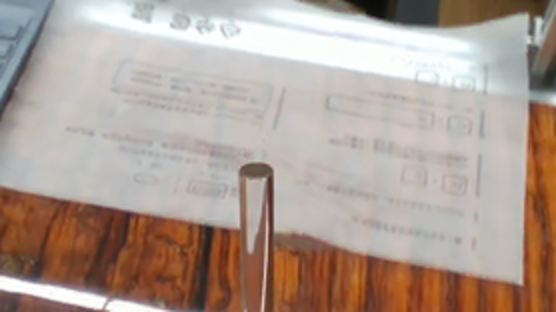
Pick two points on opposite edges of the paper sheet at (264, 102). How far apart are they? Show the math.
Physical span ≈ 34.2 cm
Edge pixels: (33, 59), (524, 151)
Span in the image = √((524 - 33)² + (151 - 59)²) = 500 px
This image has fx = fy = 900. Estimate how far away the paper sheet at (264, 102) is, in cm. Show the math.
Depth = focal length · physical span / span in the image = 900 · 34.2 / 500 = 61.6 cm
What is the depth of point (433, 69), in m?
0.65
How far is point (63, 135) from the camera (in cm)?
58.9
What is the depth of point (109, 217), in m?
0.55
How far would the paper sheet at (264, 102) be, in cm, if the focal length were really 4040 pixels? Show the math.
Depth = focal length · physical span / span in the image = 4040 · 34.2 / 500 = 276.3 cm
